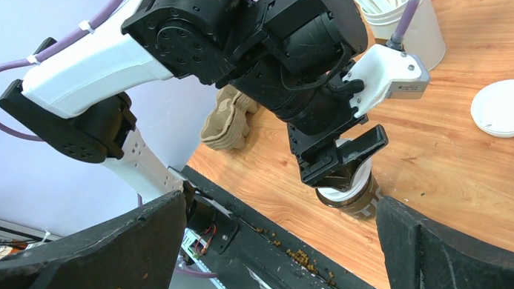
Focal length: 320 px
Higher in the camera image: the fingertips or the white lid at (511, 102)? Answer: In the camera image, the white lid at (511, 102) appears higher than the fingertips.
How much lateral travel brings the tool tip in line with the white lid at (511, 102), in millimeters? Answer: Something like 315 millimeters to the right.
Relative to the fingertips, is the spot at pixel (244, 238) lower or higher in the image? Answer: The spot at pixel (244, 238) is lower in the image.
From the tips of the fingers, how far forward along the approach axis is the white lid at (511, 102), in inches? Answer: About 10.6 inches, forward only.
